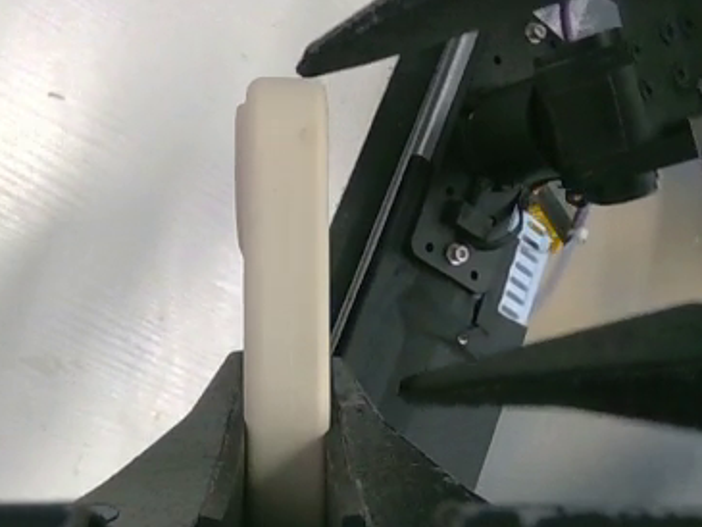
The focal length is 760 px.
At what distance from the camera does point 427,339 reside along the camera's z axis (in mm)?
476

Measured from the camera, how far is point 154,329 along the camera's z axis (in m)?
0.38

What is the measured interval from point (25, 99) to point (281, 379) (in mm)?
307

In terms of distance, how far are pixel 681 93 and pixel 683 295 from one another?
49.1 cm

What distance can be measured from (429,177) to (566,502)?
0.25 meters

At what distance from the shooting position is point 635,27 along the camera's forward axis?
7.32 inches

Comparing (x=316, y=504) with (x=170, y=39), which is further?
(x=170, y=39)

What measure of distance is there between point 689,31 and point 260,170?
11.2 centimetres

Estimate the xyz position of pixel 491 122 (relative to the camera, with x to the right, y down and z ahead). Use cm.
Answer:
(8.4, -8.5, 46.3)

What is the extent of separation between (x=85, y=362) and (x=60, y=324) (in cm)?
2.3

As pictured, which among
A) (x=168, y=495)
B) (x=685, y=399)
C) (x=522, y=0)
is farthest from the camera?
(x=522, y=0)

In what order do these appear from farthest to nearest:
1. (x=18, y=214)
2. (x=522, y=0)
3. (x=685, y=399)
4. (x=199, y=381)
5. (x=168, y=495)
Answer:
(x=199, y=381), (x=18, y=214), (x=522, y=0), (x=685, y=399), (x=168, y=495)

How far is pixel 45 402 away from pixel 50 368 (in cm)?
1.7

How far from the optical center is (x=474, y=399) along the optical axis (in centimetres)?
16.8

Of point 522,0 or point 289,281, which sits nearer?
point 289,281

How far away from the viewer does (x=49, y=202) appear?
0.36 m

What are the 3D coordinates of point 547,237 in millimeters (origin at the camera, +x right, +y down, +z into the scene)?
(136, -18, 540)

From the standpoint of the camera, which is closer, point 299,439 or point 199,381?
point 299,439

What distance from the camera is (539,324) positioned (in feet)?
1.76

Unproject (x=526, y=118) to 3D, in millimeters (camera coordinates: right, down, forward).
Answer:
(99, -82, 440)

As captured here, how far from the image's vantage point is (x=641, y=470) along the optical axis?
586mm

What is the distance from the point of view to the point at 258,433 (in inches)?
4.01

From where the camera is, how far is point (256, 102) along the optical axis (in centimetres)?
10.7
